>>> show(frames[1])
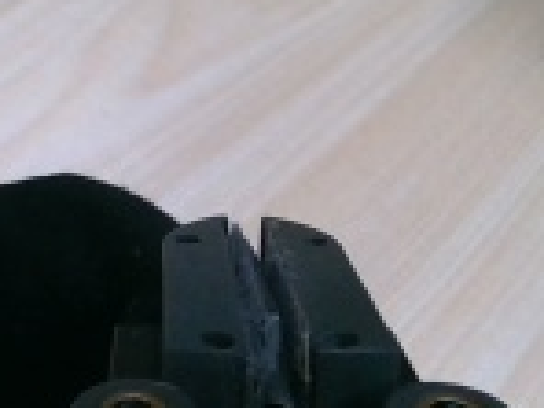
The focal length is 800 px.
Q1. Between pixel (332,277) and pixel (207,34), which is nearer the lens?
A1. pixel (332,277)

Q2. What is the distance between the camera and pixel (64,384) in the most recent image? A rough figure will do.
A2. 0.18 m

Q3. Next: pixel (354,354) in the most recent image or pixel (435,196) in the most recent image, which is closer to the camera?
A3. pixel (354,354) in the most recent image

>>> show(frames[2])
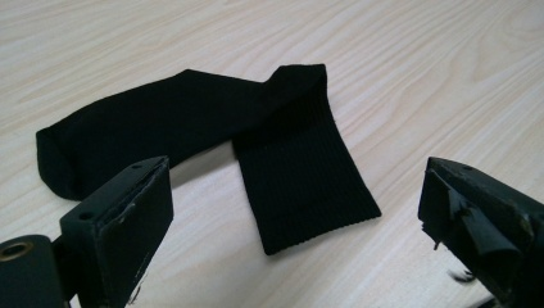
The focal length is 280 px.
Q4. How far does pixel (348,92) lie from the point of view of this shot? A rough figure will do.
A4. 0.22 m

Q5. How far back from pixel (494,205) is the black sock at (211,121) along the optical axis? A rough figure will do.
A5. 0.12 m

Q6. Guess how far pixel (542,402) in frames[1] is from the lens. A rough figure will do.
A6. 0.22 m

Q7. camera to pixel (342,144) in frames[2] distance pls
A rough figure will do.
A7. 0.19 m

